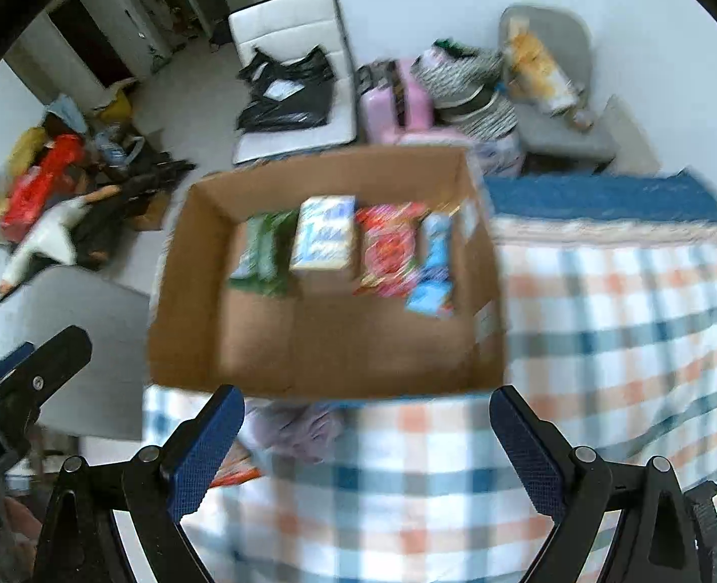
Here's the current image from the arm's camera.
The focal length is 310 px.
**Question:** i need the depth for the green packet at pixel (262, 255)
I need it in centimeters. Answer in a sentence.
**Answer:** Seen from the camera, the green packet at pixel (262, 255) lies at a depth of 33.6 cm.

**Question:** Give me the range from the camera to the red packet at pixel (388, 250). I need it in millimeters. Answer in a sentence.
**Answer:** In camera coordinates, the red packet at pixel (388, 250) has a depth of 334 mm.

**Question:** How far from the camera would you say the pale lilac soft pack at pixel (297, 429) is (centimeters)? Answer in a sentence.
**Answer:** From the viewpoint of this photo, the pale lilac soft pack at pixel (297, 429) is 27.8 cm away.

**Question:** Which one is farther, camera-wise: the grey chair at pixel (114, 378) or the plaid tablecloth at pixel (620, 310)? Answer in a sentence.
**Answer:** Between the grey chair at pixel (114, 378) and the plaid tablecloth at pixel (620, 310), the more distant from the lens is the grey chair.

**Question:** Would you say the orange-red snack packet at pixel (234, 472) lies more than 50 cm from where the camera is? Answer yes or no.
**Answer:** No.

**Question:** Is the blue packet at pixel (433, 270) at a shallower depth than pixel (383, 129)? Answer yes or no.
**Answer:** Yes.

